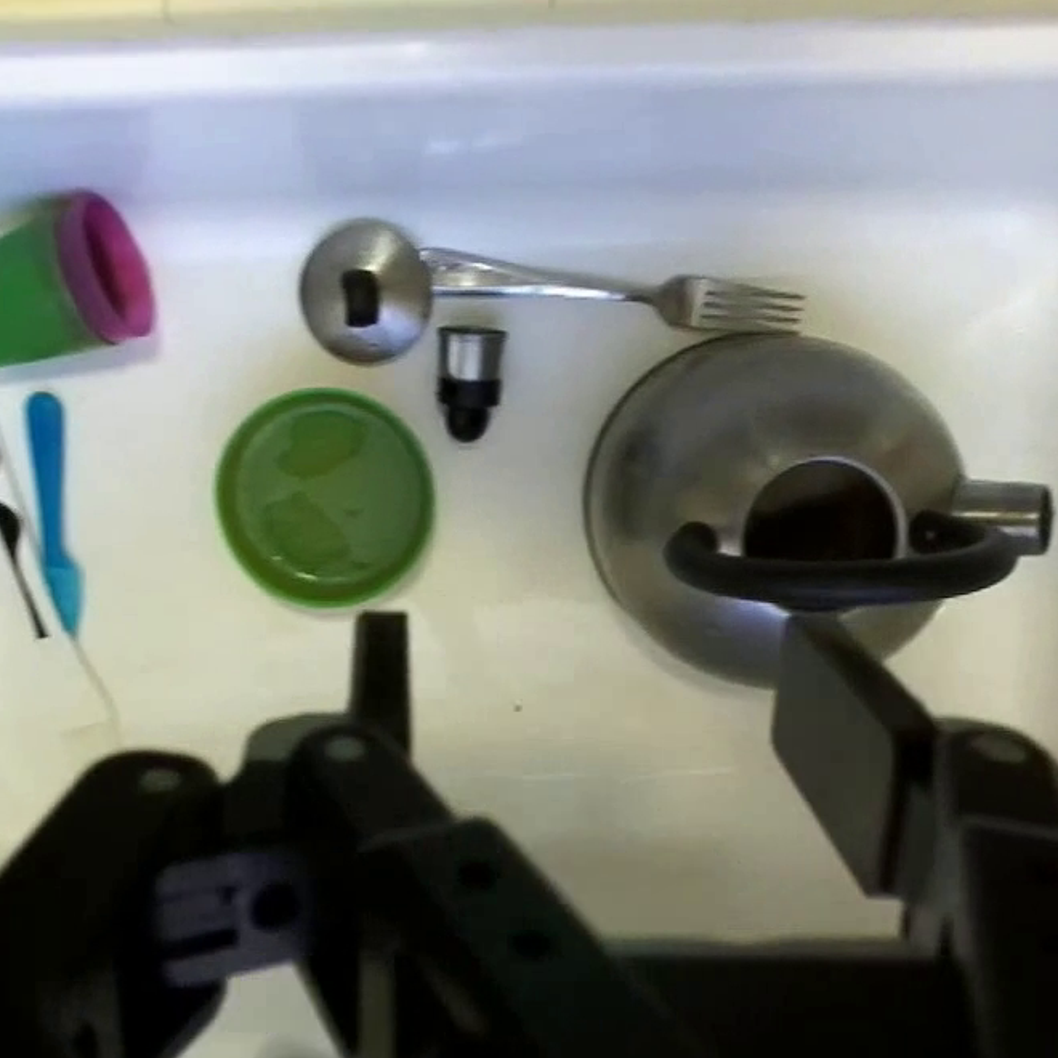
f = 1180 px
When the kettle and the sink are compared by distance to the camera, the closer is the kettle.
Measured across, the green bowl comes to 11.9 centimeters.
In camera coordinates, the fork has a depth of 63.7 centimeters.
